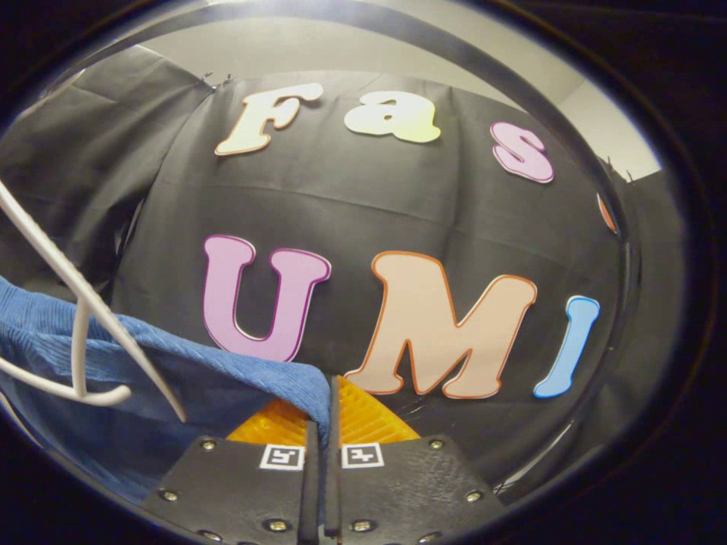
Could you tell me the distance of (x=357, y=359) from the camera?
0.409m

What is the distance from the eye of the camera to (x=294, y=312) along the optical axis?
42.1 cm

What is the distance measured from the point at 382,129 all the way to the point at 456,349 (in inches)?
22.36

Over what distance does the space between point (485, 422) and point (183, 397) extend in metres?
0.584

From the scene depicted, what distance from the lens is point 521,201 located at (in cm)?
44.7

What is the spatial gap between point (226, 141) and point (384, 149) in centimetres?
44.1

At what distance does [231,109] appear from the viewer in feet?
1.776

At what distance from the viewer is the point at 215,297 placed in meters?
0.433

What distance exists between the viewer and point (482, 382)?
0.405m

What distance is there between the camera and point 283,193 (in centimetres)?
45.6

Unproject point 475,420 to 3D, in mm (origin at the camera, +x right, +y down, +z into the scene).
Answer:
(271, 364, 399)

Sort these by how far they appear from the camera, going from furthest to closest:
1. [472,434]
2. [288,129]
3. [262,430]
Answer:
[288,129], [472,434], [262,430]

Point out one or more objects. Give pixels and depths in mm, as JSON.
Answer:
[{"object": "blue garment", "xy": [179, 363], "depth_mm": 96}]

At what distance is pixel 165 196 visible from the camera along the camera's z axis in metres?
0.469

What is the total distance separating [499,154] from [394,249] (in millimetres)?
423

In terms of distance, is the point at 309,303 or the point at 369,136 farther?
the point at 369,136

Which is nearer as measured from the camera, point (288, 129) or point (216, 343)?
point (216, 343)

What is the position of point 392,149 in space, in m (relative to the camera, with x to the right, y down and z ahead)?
(0.077, -0.312, 0.478)
